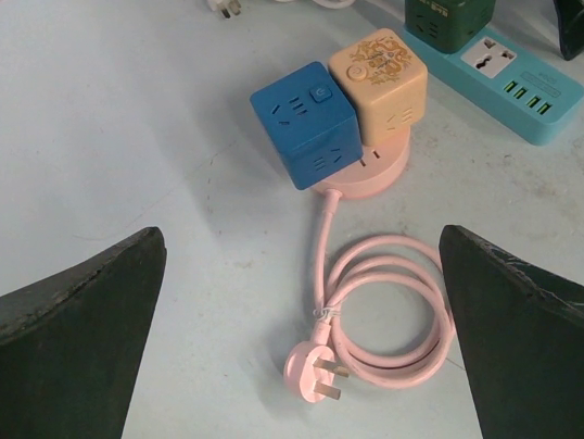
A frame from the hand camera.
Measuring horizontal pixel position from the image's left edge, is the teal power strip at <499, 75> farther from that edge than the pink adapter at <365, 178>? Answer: yes
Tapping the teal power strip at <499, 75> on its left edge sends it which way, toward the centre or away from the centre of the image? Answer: away from the centre
